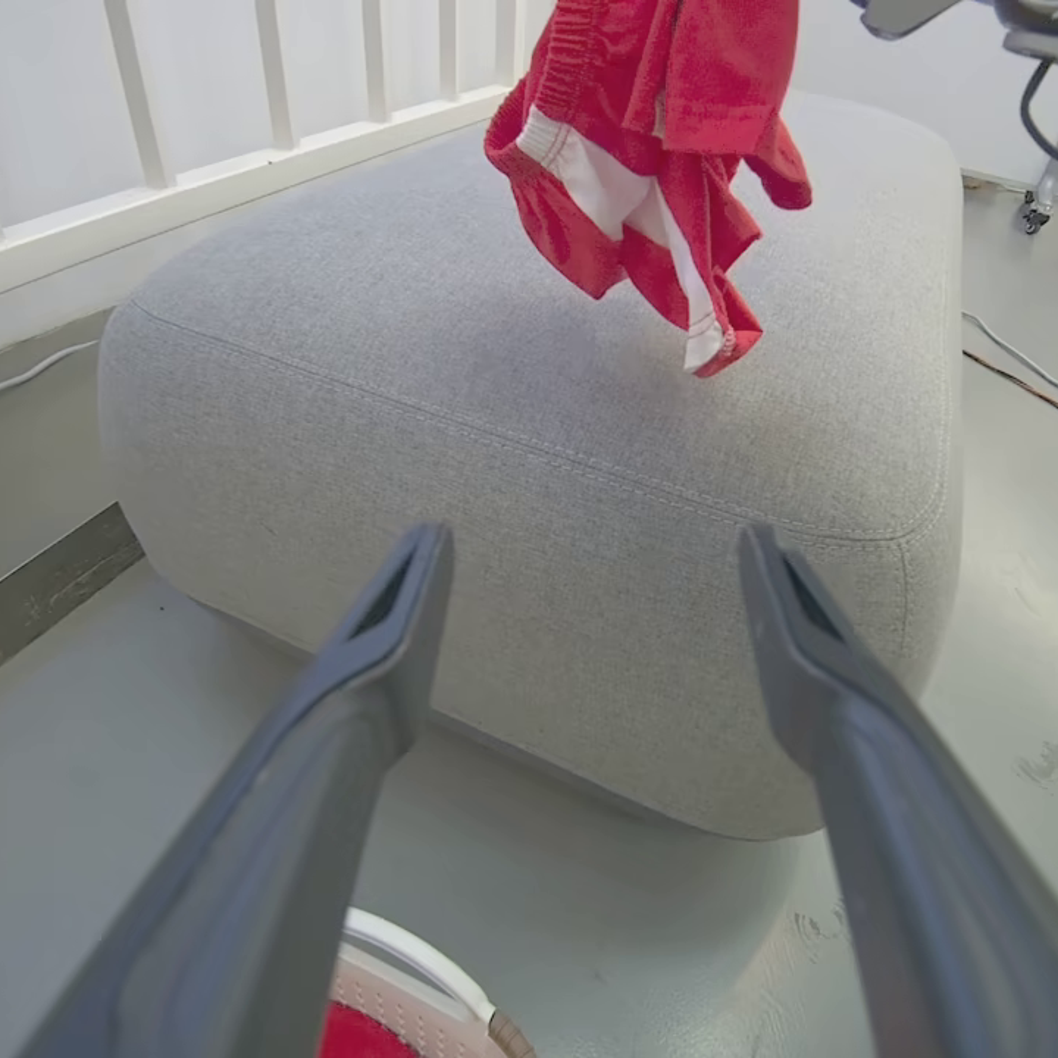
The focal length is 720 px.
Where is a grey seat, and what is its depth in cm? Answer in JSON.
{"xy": [512, 413], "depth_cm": 37.0}
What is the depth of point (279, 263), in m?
0.442
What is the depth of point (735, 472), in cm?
34.8
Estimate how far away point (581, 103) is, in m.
0.275
